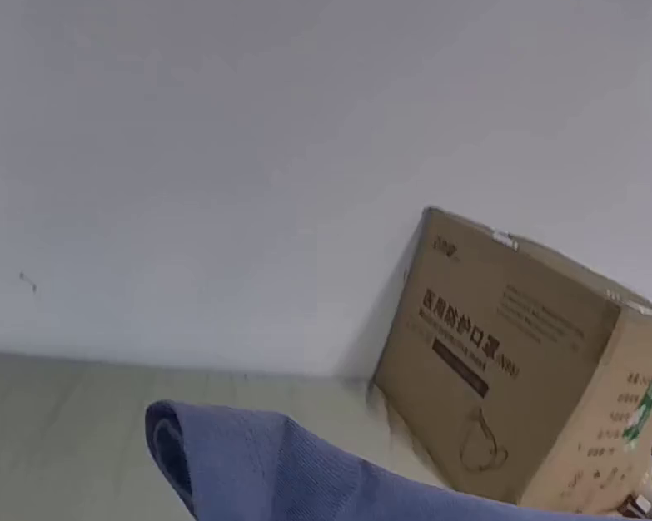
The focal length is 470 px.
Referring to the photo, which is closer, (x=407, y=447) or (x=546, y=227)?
(x=407, y=447)

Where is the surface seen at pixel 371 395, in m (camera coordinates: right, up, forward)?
(0.126, -0.349, 1.203)

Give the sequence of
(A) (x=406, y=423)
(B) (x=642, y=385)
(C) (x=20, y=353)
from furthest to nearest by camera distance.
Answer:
(A) (x=406, y=423), (C) (x=20, y=353), (B) (x=642, y=385)

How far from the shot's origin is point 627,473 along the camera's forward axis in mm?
908

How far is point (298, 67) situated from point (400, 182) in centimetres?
37.0

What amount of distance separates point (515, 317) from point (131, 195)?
814 millimetres

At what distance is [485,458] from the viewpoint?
0.868 m

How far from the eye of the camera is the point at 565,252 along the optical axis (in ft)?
4.787

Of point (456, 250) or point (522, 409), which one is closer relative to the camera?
point (522, 409)

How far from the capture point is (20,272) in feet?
2.867

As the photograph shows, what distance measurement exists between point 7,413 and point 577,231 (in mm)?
1644

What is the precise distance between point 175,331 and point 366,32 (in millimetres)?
818

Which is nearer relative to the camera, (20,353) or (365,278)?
(20,353)

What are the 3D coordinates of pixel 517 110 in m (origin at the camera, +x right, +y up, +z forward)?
(0.529, 0.417, 1.214)

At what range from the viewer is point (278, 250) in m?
1.091

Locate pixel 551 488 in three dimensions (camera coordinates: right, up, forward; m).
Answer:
(0.454, -0.413, 0.783)

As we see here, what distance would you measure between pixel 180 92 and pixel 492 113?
781 millimetres

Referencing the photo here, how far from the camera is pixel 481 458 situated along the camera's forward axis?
880 millimetres

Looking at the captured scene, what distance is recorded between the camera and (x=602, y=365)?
70.0 cm

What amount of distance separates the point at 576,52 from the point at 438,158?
1.969 ft

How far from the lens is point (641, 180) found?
1.502m

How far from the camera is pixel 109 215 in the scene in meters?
0.920

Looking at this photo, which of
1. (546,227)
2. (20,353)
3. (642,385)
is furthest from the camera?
(546,227)
